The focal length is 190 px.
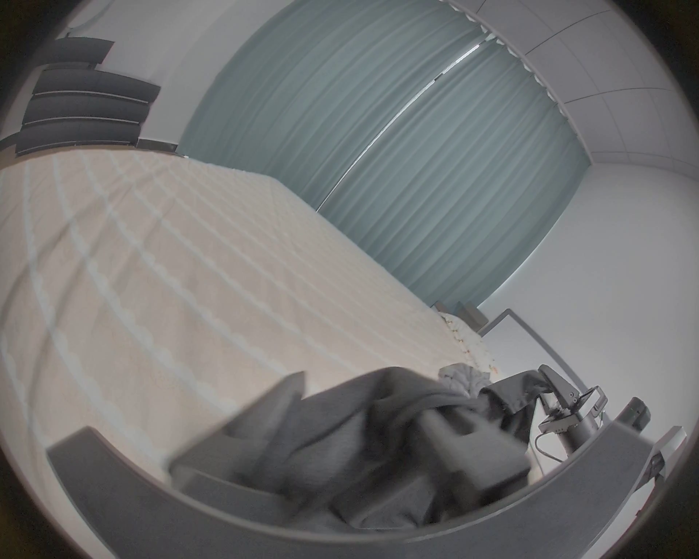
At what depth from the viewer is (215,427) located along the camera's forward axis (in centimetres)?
11.8

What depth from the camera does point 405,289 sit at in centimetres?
115.0

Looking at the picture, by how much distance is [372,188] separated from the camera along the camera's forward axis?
1309 millimetres

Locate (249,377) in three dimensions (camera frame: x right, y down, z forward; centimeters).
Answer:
(-10.9, 10.9, 17.9)

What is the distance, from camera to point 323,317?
361 millimetres

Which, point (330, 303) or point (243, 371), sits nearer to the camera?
point (243, 371)

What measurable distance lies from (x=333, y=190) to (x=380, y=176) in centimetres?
36.3

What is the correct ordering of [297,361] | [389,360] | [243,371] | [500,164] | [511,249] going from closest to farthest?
[243,371]
[297,361]
[389,360]
[500,164]
[511,249]

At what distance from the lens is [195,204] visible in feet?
1.05

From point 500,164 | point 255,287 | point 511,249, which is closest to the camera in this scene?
point 255,287

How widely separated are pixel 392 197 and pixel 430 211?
31.4cm

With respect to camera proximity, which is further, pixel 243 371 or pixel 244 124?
pixel 244 124

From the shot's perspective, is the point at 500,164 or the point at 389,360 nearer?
the point at 389,360

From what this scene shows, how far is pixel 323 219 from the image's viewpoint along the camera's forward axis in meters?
1.04

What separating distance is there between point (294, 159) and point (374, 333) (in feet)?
4.60

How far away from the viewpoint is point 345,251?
851mm

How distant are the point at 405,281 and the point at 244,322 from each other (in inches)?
58.04

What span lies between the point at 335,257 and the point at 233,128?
1.58m

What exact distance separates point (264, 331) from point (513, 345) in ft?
5.12

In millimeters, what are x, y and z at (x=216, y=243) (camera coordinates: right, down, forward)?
(-236, -64, 293)

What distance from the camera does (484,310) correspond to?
4.928ft

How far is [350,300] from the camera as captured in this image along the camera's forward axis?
49.9cm

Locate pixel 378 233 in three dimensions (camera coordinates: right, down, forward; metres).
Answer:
(0.238, -0.356, 1.432)
